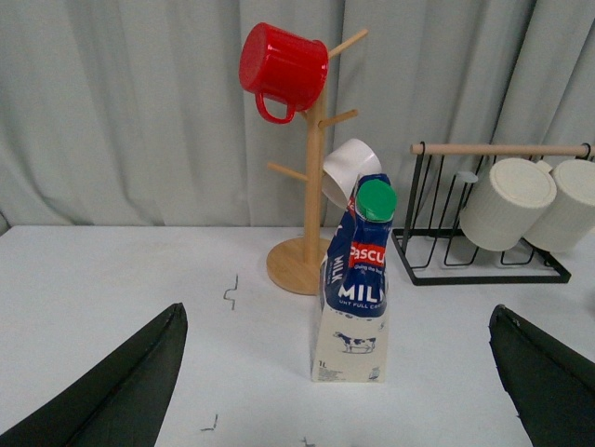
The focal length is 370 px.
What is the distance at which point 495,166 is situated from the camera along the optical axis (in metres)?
0.442

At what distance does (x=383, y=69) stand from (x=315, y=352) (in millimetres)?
363

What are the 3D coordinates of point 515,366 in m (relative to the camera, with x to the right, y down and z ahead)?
(0.053, 0.033, 0.089)

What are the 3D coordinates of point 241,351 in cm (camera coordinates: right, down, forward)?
(-6.2, 13.6, 41.2)

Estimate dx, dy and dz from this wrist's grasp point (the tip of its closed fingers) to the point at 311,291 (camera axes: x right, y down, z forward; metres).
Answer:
(0.011, 0.060, 0.387)

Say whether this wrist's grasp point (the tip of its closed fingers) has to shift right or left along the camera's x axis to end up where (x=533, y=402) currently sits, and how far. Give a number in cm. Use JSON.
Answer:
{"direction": "right", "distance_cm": 4.5}

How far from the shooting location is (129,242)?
0.601m

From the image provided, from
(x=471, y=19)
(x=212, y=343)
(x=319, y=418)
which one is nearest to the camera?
(x=319, y=418)

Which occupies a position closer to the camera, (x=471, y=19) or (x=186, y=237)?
(x=471, y=19)

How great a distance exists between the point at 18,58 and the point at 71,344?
1.193 feet

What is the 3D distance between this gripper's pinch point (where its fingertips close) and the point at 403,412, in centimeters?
30.7

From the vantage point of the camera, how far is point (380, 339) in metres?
0.340

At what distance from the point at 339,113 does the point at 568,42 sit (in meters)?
0.293

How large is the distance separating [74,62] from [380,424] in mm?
542

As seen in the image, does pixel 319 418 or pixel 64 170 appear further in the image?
pixel 64 170

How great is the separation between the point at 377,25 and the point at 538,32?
20.0 centimetres

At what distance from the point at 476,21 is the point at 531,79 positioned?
4.21 inches

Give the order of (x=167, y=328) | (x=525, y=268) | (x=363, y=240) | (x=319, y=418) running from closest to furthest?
1. (x=167, y=328)
2. (x=363, y=240)
3. (x=319, y=418)
4. (x=525, y=268)

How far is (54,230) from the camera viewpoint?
2.068 ft

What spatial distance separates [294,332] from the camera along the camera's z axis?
0.438m

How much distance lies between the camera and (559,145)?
0.492 m

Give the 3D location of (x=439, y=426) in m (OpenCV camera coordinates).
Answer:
(0.131, 0.182, 0.339)

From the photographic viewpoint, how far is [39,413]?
0.063 m

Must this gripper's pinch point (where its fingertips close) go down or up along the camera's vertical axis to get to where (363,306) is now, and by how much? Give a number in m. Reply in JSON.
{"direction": "down", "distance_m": 0.044}

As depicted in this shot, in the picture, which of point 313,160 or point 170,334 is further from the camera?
point 313,160

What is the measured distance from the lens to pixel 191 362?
39.9cm

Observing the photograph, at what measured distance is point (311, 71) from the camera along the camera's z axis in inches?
14.52
